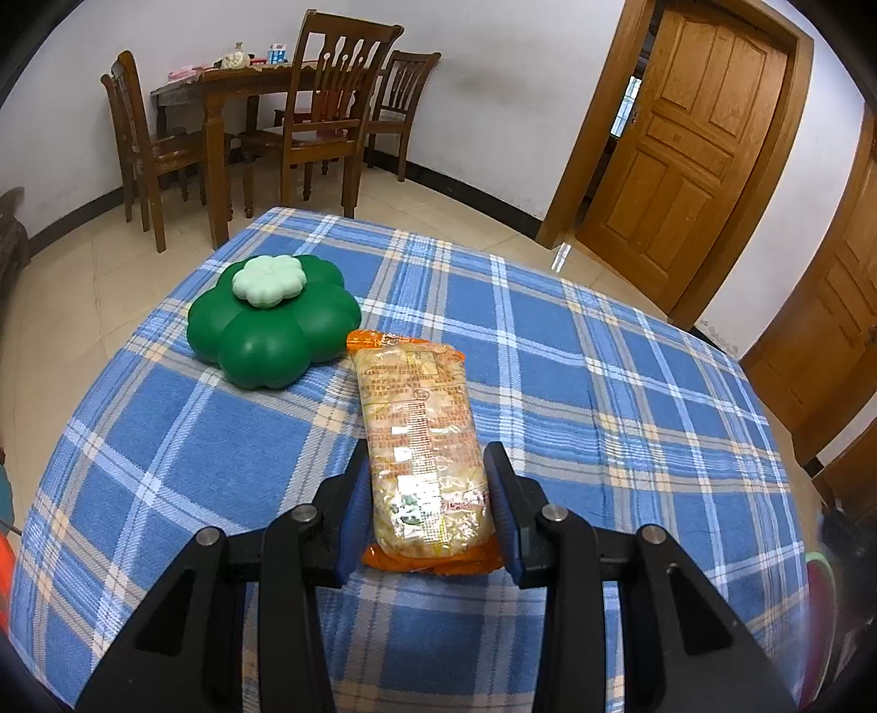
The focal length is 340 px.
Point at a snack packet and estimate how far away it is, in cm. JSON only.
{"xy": [431, 496], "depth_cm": 10.0}
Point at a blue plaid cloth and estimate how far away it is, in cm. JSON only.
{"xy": [635, 424], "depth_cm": 18.6}
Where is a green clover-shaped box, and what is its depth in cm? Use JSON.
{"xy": [260, 347], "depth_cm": 13.5}
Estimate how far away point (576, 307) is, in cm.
26.3
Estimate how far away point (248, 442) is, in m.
0.128
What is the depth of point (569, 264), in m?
1.668
